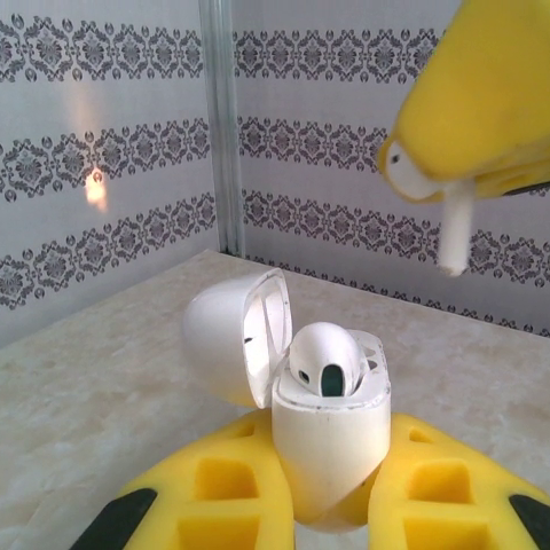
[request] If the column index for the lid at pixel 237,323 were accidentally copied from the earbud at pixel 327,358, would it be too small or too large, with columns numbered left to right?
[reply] too large
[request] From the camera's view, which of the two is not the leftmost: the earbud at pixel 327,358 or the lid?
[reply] the earbud
